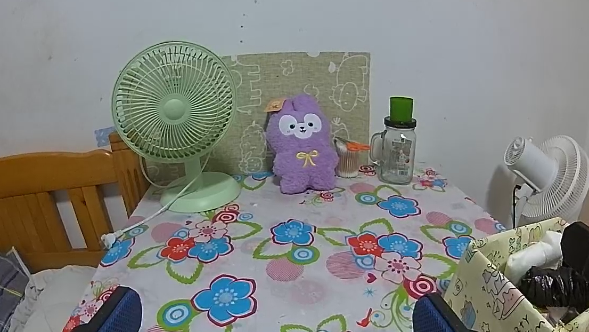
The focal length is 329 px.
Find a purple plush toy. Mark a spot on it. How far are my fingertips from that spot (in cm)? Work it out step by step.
Where the fingertips would meet: at (274, 281), depth: about 13.1 cm
Purple plush toy: at (303, 143), depth: about 66.6 cm
Forward = object depth - fingertip depth = 66.6 - 13.1 = 53.5 cm
Right of the fingertips: about 5.8 cm
Down from the fingertips: about -14.2 cm
Total distance = sqrt(forward^2 + right^2 + down^2) = sqrt(53.5^2 + 5.8^2 + (-14.2)^2) = 55.7 cm
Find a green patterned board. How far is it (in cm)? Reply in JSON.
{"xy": [325, 79], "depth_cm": 73.0}
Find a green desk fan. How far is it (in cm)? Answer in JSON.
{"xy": [175, 115], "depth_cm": 50.4}
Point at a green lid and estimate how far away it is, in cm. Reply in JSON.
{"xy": [401, 108], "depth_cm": 63.3}
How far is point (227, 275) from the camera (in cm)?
44.8
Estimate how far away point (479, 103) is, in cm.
77.1
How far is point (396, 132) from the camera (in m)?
0.65
